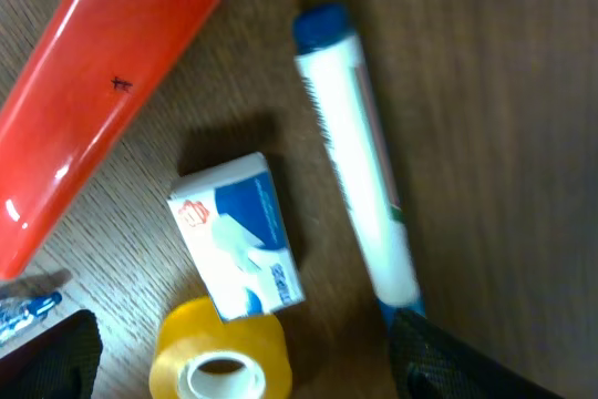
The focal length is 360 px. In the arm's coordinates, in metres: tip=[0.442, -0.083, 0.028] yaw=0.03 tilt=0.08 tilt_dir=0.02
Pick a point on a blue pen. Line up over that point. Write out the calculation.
Blue pen: pixel (8, 317)
Going straight down, the gripper lands at: (240, 273)
Offset right in the image ~ -0.084 m
Offset up in the image ~ -0.023 m
Image right, in the arm's axes = (cos(yaw), sin(yaw)) = (cos(0.03), sin(0.03)) = (1.000, 0.030)
Image up, in the arm's axes = (-sin(yaw), cos(yaw)) = (-0.030, 1.000)
Move = offset right * image right + offset up * image up = -0.084 * (1.000, 0.030) + (-0.023) * (-0.030, 1.000) = (-0.083, -0.026) m
Goal = tip + move = (0.442, -0.083) + (-0.083, -0.026) = (0.359, -0.109) m
Distance to move = sqrt((-0.083)**2 + (-0.026)**2) = 0.087 m
Lined up already (within 0.02 m)? 0.087 >= 0.02, so no
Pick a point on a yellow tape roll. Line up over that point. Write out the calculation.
Yellow tape roll: pixel (199, 341)
Going straight down, the gripper lands at: (240, 273)
Offset right in the image ~ -0.014 m
Offset up in the image ~ -0.029 m
Image right, in the arm's axes = (cos(yaw), sin(yaw)) = (cos(0.03), sin(0.03)) = (1.000, 0.030)
Image up, in the arm's axes = (-sin(yaw), cos(yaw)) = (-0.030, 1.000)
Move = offset right * image right + offset up * image up = -0.014 * (1.000, 0.030) + (-0.029) * (-0.030, 1.000) = (-0.013, -0.029) m
Goal = tip + move = (0.442, -0.083) + (-0.013, -0.029) = (0.429, -0.112) m
Distance to move = sqrt((-0.013)**2 + (-0.029)**2) = 0.032 m
Lined up already (within 0.02 m)? 0.032 >= 0.02, so no
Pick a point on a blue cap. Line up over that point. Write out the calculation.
Blue cap: pixel (320, 27)
Going straight down, the gripper lands at: (240, 273)
Offset right in the image ~ 0.020 m
Offset up in the image ~ 0.071 m
Image right, in the arm's axes = (cos(yaw), sin(yaw)) = (cos(0.03), sin(0.03)) = (1.000, 0.030)
Image up, in the arm's axes = (-sin(yaw), cos(yaw)) = (-0.030, 1.000)
Move = offset right * image right + offset up * image up = 0.020 * (1.000, 0.030) + 0.071 * (-0.030, 1.000) = (0.018, 0.072) m
Goal = tip + move = (0.442, -0.083) + (0.018, 0.072) = (0.460, -0.011) m
Distance to move = sqrt(0.018**2 + 0.072**2) = 0.074 m
Lined up already (within 0.02 m)? 0.074 >= 0.02, so no
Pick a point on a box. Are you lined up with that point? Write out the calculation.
Box: pixel (222, 201)
Going straight down, the gripper lands at: (240, 273)
Offset right in the image ~ -0.005 m
Offset up in the image ~ 0.026 m
Image right, in the arm's axes = (cos(yaw), sin(yaw)) = (cos(0.03), sin(0.03)) = (1.000, 0.030)
Image up, in the arm's axes = (-sin(yaw), cos(yaw)) = (-0.030, 1.000)
Move = offset right * image right + offset up * image up = -0.005 * (1.000, 0.030) + 0.026 * (-0.030, 1.000) = (-0.006, 0.026) m
Goal = tip + move = (0.442, -0.083) + (-0.006, 0.026) = (0.436, -0.057) m
Distance to move = sqrt((-0.006)**2 + 0.026**2) = 0.027 m
Lined up (within 0.02 m)? 0.027 >= 0.02, so no
